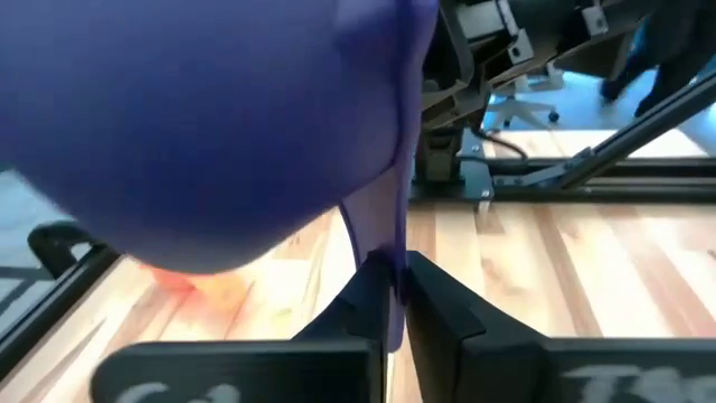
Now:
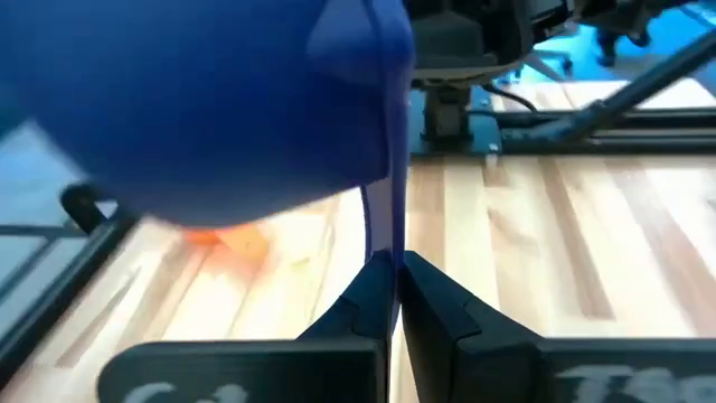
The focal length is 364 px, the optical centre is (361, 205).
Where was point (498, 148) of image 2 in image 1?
[490, 194]
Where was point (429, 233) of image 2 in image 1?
hidden
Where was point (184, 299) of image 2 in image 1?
hidden
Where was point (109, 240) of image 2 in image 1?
[77, 283]
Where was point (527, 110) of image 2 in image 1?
[518, 157]
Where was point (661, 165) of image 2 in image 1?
[657, 213]
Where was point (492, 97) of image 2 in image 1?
[484, 144]
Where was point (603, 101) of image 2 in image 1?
[593, 149]
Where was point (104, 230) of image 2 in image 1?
[73, 271]
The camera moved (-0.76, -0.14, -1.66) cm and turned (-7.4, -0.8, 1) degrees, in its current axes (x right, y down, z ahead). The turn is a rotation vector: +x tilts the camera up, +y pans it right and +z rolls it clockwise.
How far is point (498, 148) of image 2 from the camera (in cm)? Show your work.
In image 1: (490, 194)
Lens distortion: small
With the camera's turn undone = (490, 194) rotated by (7.4, 0.8, -1) degrees = (497, 144)
Disparity in y = 144 - 148 = -4 px, too small to triangulate
Estimated depth ≈ 43.9 cm
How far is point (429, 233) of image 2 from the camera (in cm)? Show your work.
In image 1: hidden, so can't triangulate
Estimated depth ≈ 38.7 cm
